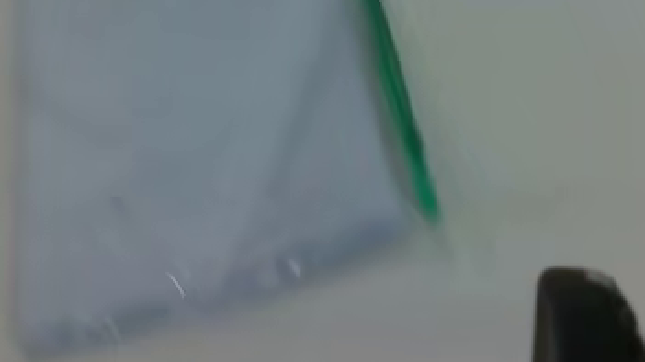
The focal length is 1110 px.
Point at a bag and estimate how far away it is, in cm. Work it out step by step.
Location: (190, 105)
Edge pixels: (16, 163), (379, 61)
Size in pixels = √((379 − 16)² + (163 − 61)²) = 377 px
Real size ≈ 18.6 cm
Depth = focal length × real size ÷ size in pixels = 1110 × 18.6 ÷ 377 = 54.8 cm
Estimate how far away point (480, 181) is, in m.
0.51
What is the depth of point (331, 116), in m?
0.54
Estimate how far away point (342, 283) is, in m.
0.50
